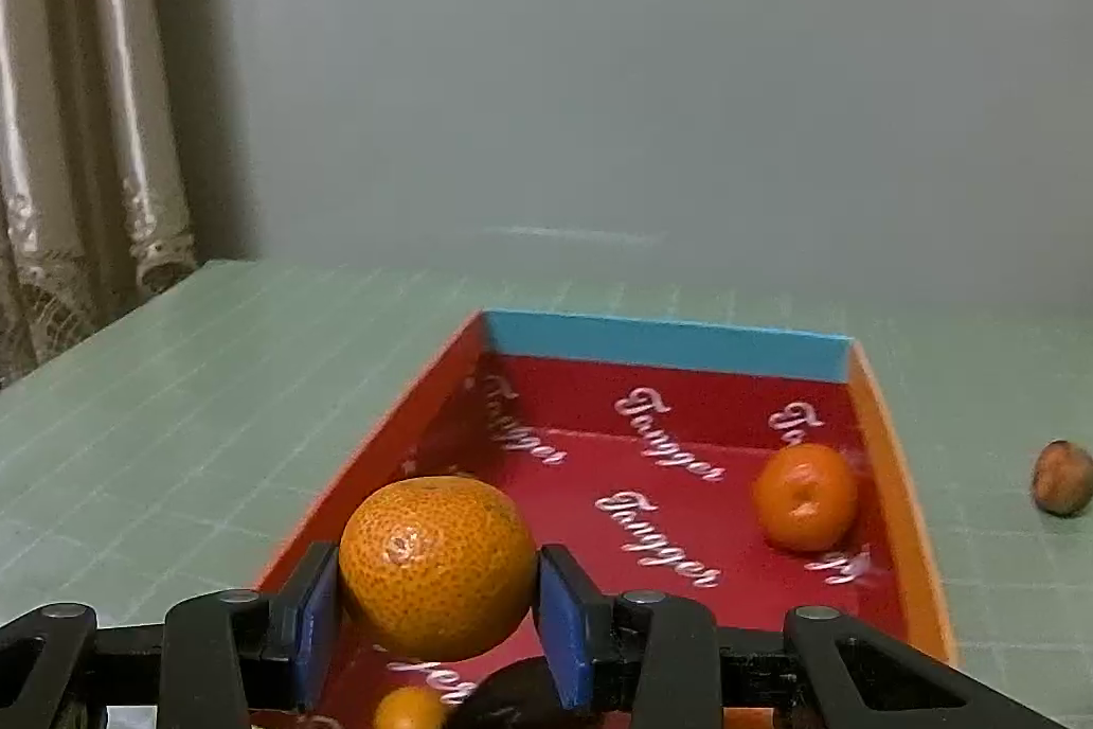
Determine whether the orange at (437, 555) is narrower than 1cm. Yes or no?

No

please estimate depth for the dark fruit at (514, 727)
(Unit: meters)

About 0.164m

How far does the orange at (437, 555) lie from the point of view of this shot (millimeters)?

About 128mm

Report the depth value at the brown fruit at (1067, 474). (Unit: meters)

About 0.246m

